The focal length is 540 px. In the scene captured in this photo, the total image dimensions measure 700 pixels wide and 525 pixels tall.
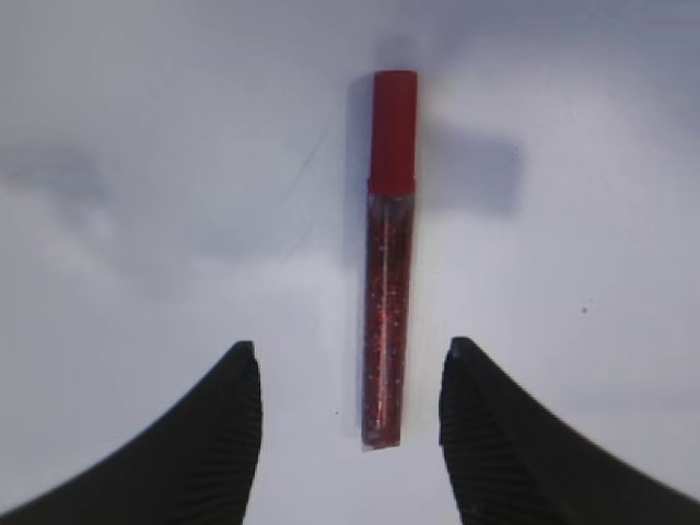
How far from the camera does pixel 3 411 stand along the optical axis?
224 millimetres

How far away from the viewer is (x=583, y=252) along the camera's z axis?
0.538ft

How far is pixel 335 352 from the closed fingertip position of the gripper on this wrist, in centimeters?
7.2

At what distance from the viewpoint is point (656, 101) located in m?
0.14

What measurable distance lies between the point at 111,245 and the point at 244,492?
0.11 metres

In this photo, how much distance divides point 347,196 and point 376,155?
21 millimetres

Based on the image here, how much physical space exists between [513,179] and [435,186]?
0.02 meters

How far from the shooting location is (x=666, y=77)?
0.14 m

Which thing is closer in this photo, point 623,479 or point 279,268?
point 623,479

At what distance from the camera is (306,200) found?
0.17m

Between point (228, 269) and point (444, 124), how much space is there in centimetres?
8.6

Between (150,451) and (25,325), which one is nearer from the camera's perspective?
(150,451)

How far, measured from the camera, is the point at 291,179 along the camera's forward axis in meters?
0.17

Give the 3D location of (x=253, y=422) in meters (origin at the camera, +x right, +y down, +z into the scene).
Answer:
(-0.020, 0.037, 0.109)

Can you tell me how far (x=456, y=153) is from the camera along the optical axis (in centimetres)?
15.6

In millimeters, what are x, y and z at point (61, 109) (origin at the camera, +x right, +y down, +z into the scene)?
(-89, -40, 167)

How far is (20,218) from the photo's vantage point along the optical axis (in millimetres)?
184

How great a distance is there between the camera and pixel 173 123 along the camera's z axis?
0.537 ft

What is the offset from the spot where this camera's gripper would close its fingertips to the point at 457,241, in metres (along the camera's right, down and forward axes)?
(0.034, -0.026, 0.047)

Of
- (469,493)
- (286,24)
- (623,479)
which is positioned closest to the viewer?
(623,479)

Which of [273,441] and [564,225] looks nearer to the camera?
[564,225]

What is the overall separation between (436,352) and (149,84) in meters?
0.13

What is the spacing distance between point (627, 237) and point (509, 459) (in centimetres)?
10.7

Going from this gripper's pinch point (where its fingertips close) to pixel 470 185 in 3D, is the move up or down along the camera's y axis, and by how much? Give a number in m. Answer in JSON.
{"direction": "up", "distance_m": 0.042}

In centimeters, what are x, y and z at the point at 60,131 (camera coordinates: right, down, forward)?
(-9.1, -3.4, 17.0)

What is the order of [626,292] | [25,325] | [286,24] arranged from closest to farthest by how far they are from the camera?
[286,24], [626,292], [25,325]

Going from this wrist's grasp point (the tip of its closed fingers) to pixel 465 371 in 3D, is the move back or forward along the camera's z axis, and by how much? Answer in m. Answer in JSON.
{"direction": "back", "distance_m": 0.022}
